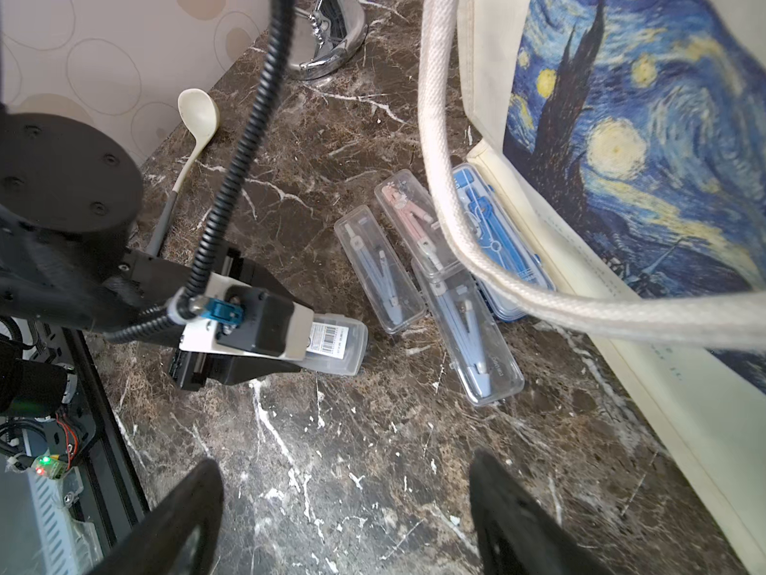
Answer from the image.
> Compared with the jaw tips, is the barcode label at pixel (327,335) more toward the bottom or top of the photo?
Top
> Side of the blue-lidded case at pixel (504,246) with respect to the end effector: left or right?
right
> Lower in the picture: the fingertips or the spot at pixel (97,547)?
The spot at pixel (97,547)
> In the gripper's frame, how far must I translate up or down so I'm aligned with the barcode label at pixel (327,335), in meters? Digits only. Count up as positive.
-0.076
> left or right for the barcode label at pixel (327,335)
left
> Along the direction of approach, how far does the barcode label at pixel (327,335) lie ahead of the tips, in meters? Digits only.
0.178
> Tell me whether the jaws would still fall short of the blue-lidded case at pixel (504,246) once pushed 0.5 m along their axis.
No
